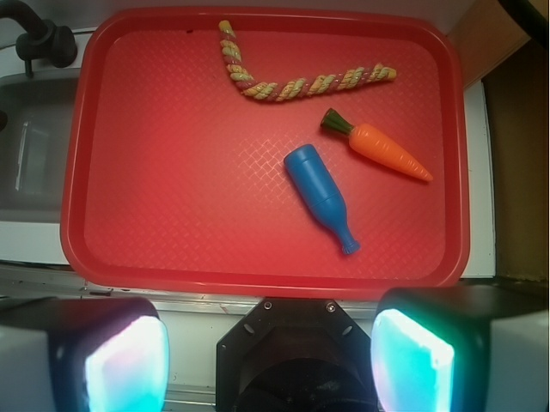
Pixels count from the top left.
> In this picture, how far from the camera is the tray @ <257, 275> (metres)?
The camera is 0.287 metres from the tray @ <257, 275>.
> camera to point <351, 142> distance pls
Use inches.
The depth is 11.2 inches.
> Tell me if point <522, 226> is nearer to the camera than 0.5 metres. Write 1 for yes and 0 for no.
1
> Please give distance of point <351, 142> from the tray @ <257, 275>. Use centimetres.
Best guess: 16.4 centimetres.
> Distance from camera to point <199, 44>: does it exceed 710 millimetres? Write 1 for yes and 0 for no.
0
